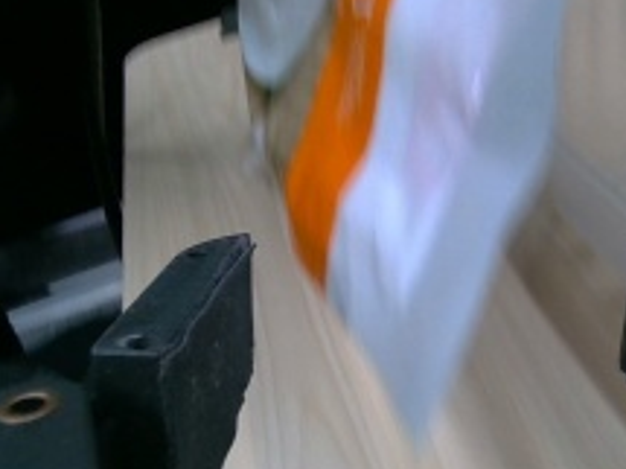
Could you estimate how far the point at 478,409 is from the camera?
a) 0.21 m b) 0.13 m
a
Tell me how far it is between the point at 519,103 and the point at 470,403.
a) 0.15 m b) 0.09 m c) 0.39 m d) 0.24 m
a
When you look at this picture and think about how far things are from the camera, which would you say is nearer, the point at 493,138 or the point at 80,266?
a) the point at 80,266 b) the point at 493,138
b
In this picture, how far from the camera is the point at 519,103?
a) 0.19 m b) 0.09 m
b
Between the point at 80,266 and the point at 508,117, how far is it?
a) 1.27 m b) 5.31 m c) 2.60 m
a
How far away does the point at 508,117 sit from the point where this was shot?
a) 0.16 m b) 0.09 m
b
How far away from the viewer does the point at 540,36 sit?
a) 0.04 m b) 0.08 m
b
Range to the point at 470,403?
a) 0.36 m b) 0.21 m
b
